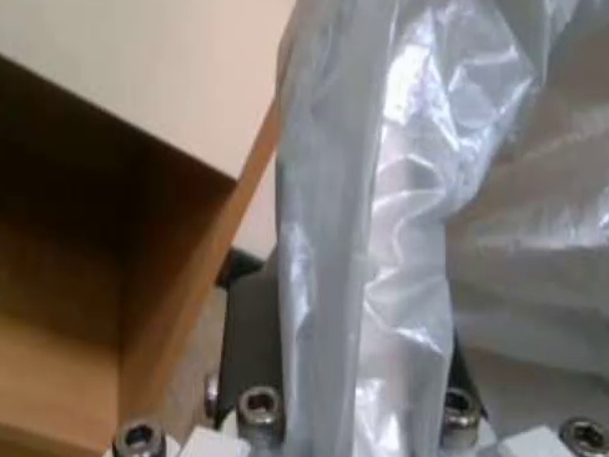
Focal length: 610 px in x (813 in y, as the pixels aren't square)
Give me the range from the camera to point (x=109, y=202). I need it in metres. Leave out the unit. -> 0.628
Could you estimate how far point (x=91, y=254) is from the camera in metres? Leave out the unit. -> 0.568
Which one is more distant from the lens: point (x=221, y=245) or point (x=5, y=196)? -> point (x=5, y=196)
Of the two, point (x=54, y=284) and point (x=23, y=415), which one is farther back? -> point (x=54, y=284)
What's the distance from my viewpoint to point (x=55, y=433) in metres? Leave out the unit. -> 0.425
Judging from the image, how far is point (x=109, y=202) from point (x=91, y=254) in metres? Leave out the unit. -> 0.071
How far would I have to move to get from point (x=55, y=433) to point (x=23, y=415) in a straight line in metres? Leave out the unit. -> 0.025
